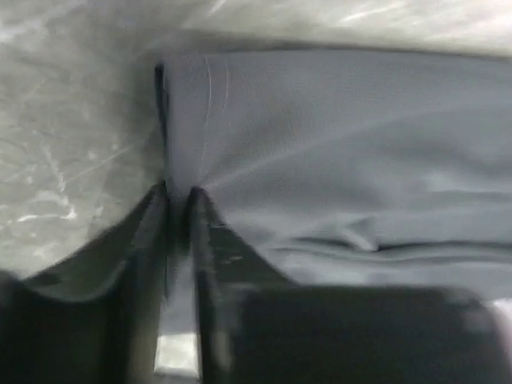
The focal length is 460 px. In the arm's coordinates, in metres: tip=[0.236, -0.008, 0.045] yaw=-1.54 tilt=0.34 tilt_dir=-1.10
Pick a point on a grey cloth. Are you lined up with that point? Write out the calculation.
Grey cloth: pixel (364, 167)
Where the gripper would land: (152, 121)
Offset right in the picture: about 0.104 m
Offset up in the picture: about -0.051 m
Picture right, in the arm's axes = (cos(yaw), sin(yaw)) = (cos(-1.54), sin(-1.54)) = (0.031, -1.000)
Picture up, in the arm's axes = (-sin(yaw), cos(yaw)) = (1.000, 0.031)
Move = offset right * picture right + offset up * picture up = 0.104 * (0.031, -1.000) + (-0.051) * (1.000, 0.031) = (-0.048, -0.106) m
Goal = tip + move = (0.236, -0.008) + (-0.048, -0.106) = (0.188, -0.114) m
Length of the move = sqrt((-0.048)^2 + (-0.106)^2) = 0.116 m
Lined up (within 0.02 m)? 0.116 >= 0.02, so no
